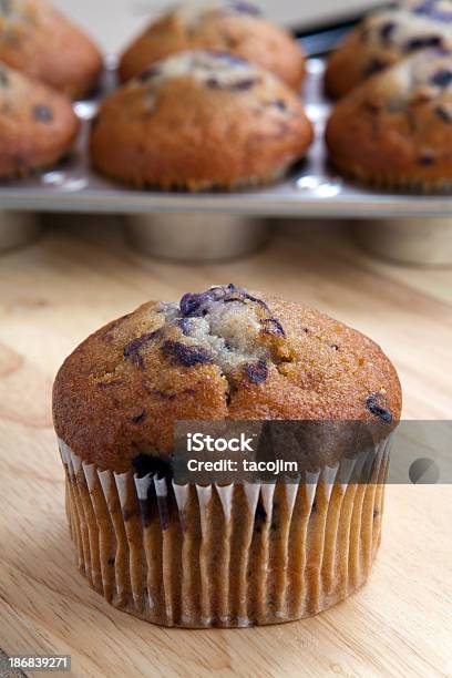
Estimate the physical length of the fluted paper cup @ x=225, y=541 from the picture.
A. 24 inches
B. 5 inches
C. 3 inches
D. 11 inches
C
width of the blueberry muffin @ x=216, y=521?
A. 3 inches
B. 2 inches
A
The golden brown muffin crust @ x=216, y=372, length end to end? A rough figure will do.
3 inches
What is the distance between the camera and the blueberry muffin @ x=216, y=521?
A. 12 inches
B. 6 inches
A
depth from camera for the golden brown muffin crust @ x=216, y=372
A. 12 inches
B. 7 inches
A
